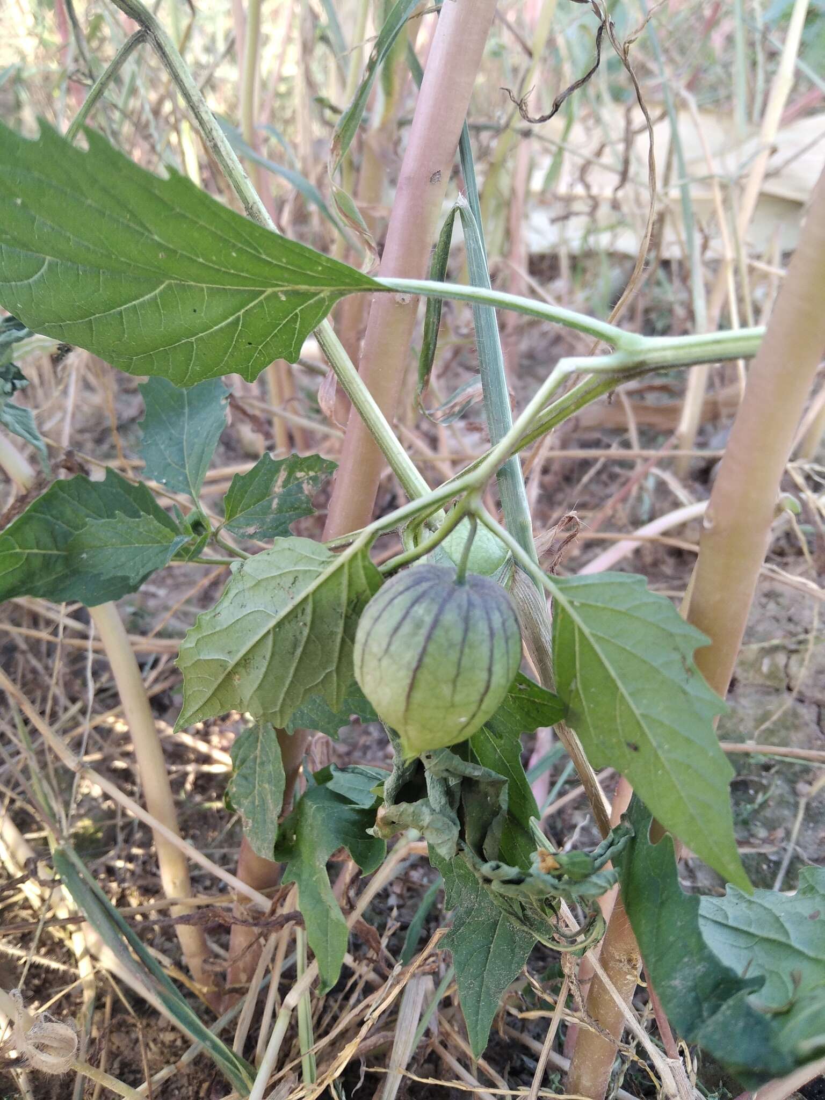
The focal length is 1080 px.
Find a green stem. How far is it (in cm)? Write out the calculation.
Location: (495, 387)
Opposite edges: (462, 153), (535, 559)
Span in pixels = √((535 − 462)² + (559 − 153)²) = 413 px
True span ≈ 7.5 cm
Distance from the camera = focal length × true span / span in pixels = 1080 × 7.5 / 413 = 19.6 cm
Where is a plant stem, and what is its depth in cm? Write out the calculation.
Location: (152, 778)
Opposite edges: (109, 603), (204, 982)
Span in pixels = √((204 − 109)² + (982 − 603)²) = 391 px
True span ≈ 9.7 cm
Distance from the camera = focal length × true span / span in pixels = 1080 × 9.7 / 391 = 26.8 cm
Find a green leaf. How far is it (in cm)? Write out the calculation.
Location: (646, 707)
Opposite edges: (580, 578), (743, 888)
Span in pixels = √((743 − 580)² + (888 − 578)²) = 350 px
True span ≈ 5.0 cm
Distance from the camera = focal length × true span / span in pixels = 1080 × 5.0 / 350 = 15.4 cm
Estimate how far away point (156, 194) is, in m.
0.159
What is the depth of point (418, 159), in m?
0.217
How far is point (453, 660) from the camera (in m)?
0.151
